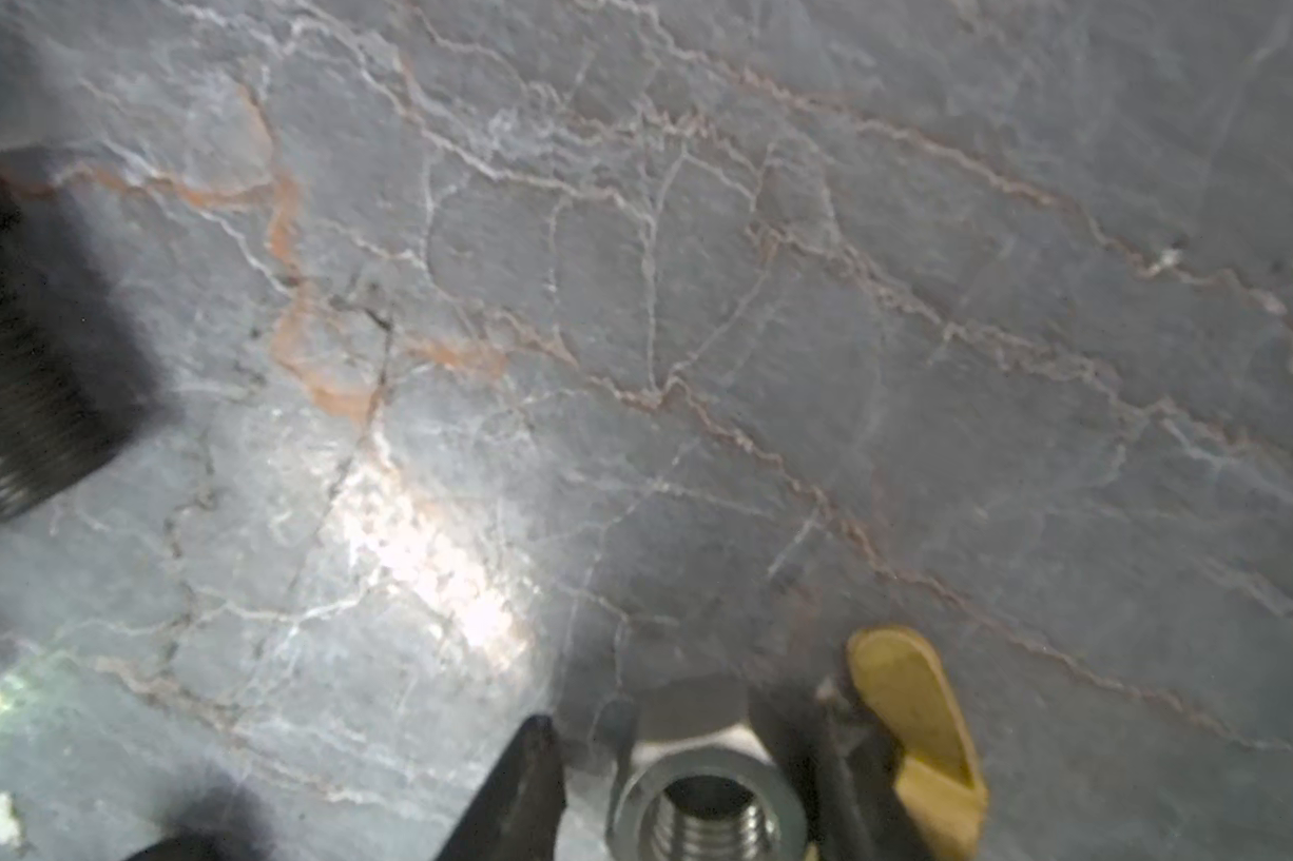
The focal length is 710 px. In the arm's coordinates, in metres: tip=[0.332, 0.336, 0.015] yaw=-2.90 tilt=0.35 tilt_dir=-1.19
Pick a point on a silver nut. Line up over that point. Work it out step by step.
Silver nut: pixel (706, 822)
Where the gripper would land: (704, 770)
Offset right in the image ≈ 0.001 m
Offset up in the image ≈ -0.006 m
Image right, in the arm's axes = (cos(yaw), sin(yaw)) = (cos(-2.90), sin(-2.90)) = (-0.971, -0.239)
Image up, in the arm's axes = (-sin(yaw), cos(yaw)) = (0.239, -0.971)
Move = offset right × image right + offset up × image up = 0.001 × (-0.971, -0.239) + (-0.006) × (0.239, -0.971) = (-0.002, 0.006) m
Target = tip + move = (0.332, 0.336) + (-0.002, 0.006) = (0.330, 0.342) m
Length of the move = √((-0.002)² + 0.006²) = 0.006 m
Lined up before the move (within 0.02 m)? 0.006 < 0.02, so yes
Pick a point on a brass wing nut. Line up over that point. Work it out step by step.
Brass wing nut: pixel (921, 728)
Where the gripper would land: (704, 770)
Offset right in the image ≈ 0.028 m
Offset up in the image ≈ 0.009 m
Image right, in the arm's axes = (cos(yaw), sin(yaw)) = (cos(-2.90), sin(-2.90)) = (-0.971, -0.239)
Image up, in the arm's axes = (-sin(yaw), cos(yaw)) = (0.239, -0.971)
Move = offset right × image right + offset up × image up = 0.028 × (-0.971, -0.239) + 0.009 × (0.239, -0.971) = (-0.025, -0.015) m
Target = tip + move = (0.332, 0.336) + (-0.025, -0.015) = (0.307, 0.321) m
Length of the move = √((-0.025)² + (-0.015)²) = 0.029 m
Lined up before the move (within 0.02 m)? 0.029 ≥ 0.02, so no
